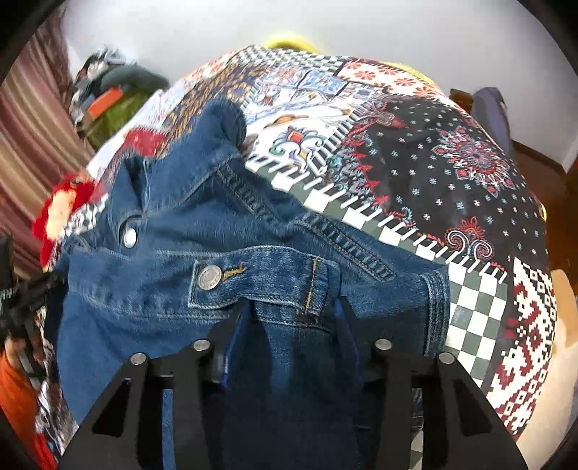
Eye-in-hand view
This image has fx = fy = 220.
How far apart, point to point, are the spot at pixel (465, 232) and the spot at pixel (428, 180) in centimetres? No need to be exact. Reply in plain English.
Going straight from the spot at pixel (465, 232) to the spot at pixel (428, 180) covers 6 cm.
distance from camera to the spot at pixel (428, 180) in centimetres? No need to be exact. Reply in plain English.
Along the camera's viewing axis, the spot at pixel (428, 180) is 16 cm out.
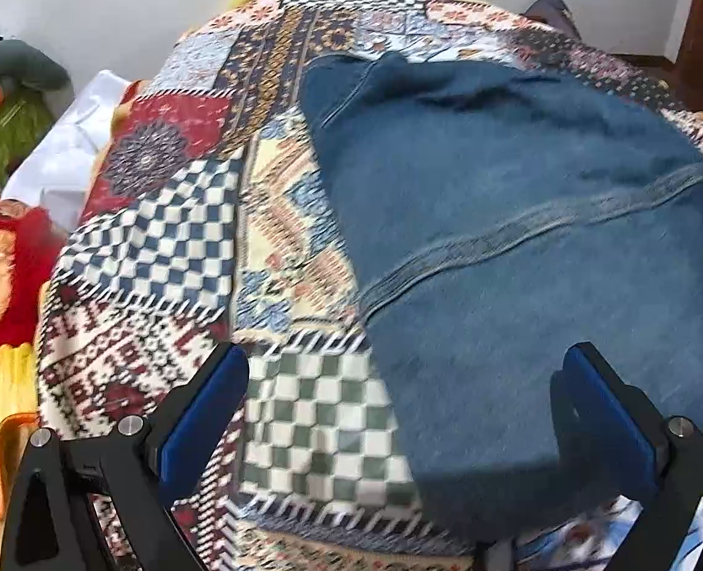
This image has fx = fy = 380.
How far apart, point to point, are the spot at pixel (190, 213) and the spot at pixel (635, 22) in centimetres? No need to be exact. Reply in plain English.
Going straight from the spot at pixel (190, 213) to the spot at pixel (635, 22) covers 217 cm.
distance from camera to the spot at pixel (372, 462) in centimetres? No need to be exact. Reply in plain English.
Along the camera's viewing axis, the spot at pixel (372, 462) is 19 cm out.
